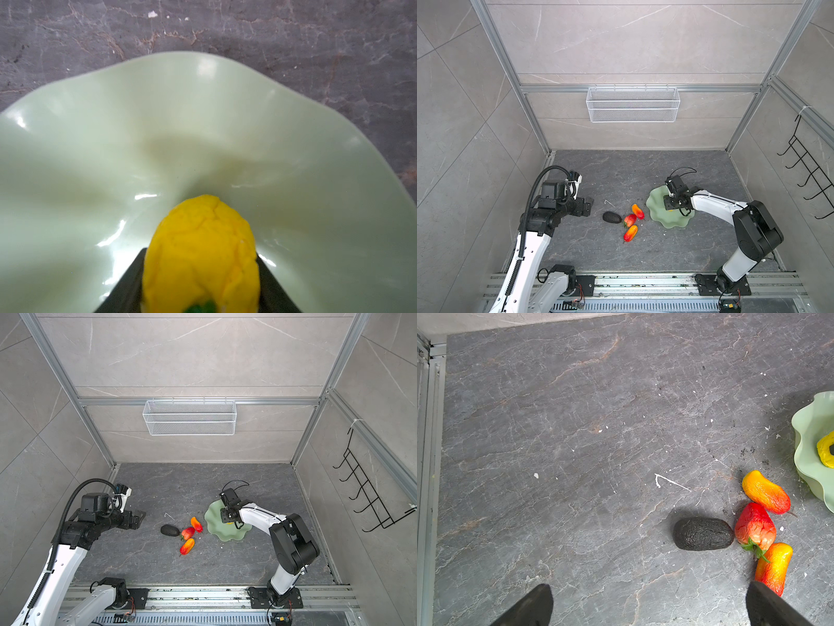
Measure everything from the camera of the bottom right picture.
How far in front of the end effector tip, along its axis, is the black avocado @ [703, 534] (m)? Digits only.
0.180
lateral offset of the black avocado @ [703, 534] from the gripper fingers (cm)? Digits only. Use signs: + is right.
8.3
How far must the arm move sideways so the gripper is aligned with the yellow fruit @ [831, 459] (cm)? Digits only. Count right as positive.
32.2
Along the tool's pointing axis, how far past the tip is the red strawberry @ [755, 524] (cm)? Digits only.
18.7
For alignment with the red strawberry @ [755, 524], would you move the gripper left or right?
right
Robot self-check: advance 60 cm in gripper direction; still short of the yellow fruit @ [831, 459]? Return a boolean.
False
